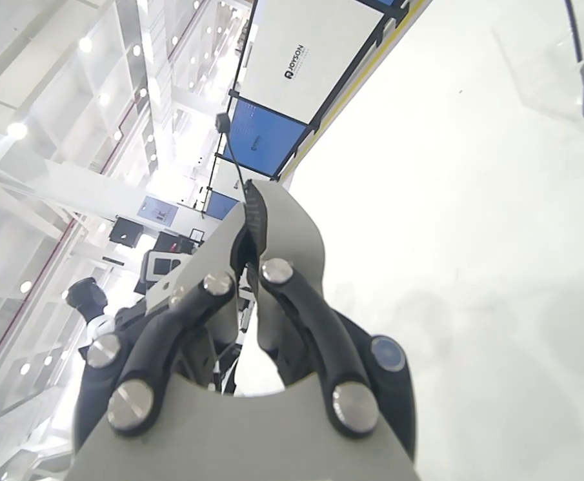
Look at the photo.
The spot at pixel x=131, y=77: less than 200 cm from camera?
no

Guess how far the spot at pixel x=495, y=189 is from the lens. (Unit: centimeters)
That's 21.4 cm.

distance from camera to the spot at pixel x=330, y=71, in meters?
Depth: 2.000 m.

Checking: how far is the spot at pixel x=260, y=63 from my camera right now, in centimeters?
205.3 cm or so.

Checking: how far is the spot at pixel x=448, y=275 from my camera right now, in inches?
About 9.2 in from the camera.

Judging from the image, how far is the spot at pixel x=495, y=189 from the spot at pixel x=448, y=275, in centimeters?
That's roughly 7.0 cm.

